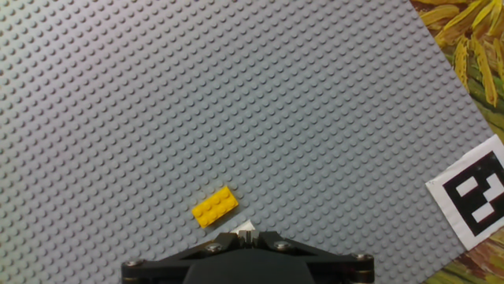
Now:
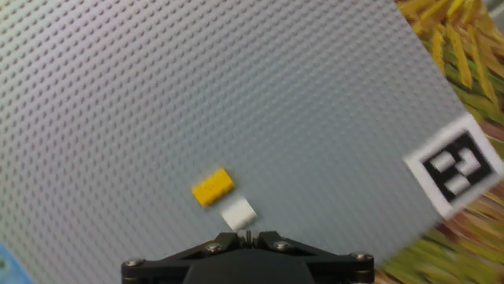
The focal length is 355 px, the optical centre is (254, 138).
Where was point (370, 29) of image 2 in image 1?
[389, 39]
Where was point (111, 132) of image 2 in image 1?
[104, 139]
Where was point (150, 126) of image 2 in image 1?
[146, 135]
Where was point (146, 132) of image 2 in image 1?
[143, 141]
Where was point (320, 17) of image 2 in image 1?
[336, 24]
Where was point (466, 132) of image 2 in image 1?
[491, 155]
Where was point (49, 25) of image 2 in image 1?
[42, 21]
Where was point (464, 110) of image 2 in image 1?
[488, 130]
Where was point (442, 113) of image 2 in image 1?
[465, 133]
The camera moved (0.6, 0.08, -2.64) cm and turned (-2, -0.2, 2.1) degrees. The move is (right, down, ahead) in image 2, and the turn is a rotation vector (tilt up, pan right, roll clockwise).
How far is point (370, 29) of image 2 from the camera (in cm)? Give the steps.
Same point in image 1: (389, 39)
Lens distortion: small
Without the rotation = (389, 39) rotated by (2, 0.2, -2.1) degrees = (388, 20)
Shift in x = 388 - 370 = 18 px
Pixels from centre = 388 - 254 = 134 px
Depth = (focal length * move right - pixels from centre * move ahead) / shift = (355 * 0.6 - 134 * (-2.64)) / 18 = (213 - (-353.76)) / 18 = 566.76 / 18 = 31.5 cm
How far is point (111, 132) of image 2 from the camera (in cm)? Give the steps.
Same point in image 1: (104, 139)
Lens distortion: small
Without the rotation = (104, 139) rotated by (2, 0.2, -2.1) degrees = (105, 132)
Shift in x = 105 - 111 = -6 px, too small to triangulate
Depth by eye: about 30.6 cm
